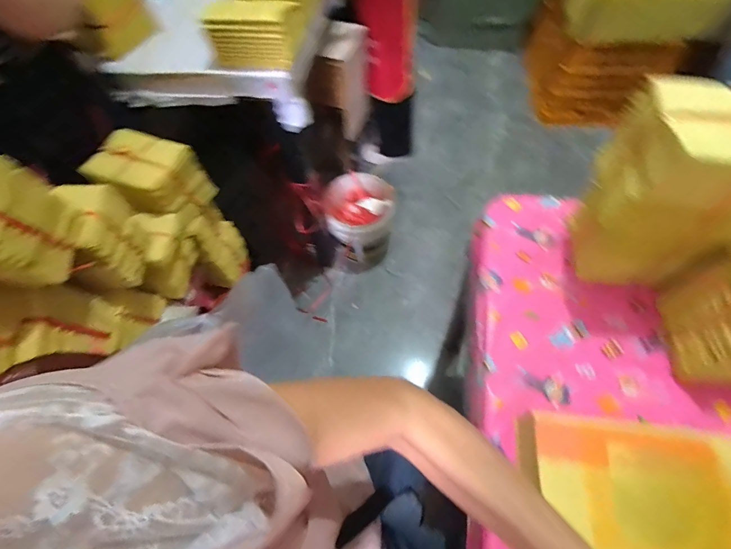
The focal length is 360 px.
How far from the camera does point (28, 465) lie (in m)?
0.137

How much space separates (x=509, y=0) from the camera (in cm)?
184.9

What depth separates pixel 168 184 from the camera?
2.228ft

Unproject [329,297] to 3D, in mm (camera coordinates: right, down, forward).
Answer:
(-140, 92, 1402)

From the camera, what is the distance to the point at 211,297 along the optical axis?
37.69 inches

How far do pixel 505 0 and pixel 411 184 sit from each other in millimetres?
1115

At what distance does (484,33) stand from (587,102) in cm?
87.2

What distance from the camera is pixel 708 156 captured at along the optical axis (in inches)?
13.74

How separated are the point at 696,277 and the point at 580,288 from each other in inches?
5.22

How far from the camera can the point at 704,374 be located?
1.466ft

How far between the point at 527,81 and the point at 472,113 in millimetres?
280

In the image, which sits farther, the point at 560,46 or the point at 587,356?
the point at 560,46

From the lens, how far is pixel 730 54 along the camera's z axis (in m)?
0.897

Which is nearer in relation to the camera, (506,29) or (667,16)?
(667,16)

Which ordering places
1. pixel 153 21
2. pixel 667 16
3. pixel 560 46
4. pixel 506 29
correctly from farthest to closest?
1. pixel 506 29
2. pixel 560 46
3. pixel 667 16
4. pixel 153 21

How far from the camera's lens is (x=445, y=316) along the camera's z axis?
1358mm

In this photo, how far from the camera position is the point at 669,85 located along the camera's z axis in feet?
1.220

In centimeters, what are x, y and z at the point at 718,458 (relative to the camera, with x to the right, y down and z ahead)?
(37.7, 19.6, 38.1)

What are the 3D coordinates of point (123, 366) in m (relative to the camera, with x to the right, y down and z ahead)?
(-0.120, 0.046, 0.177)

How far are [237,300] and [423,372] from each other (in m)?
0.708

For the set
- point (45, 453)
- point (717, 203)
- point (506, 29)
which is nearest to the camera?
point (45, 453)

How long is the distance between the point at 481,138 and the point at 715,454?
5.392 feet
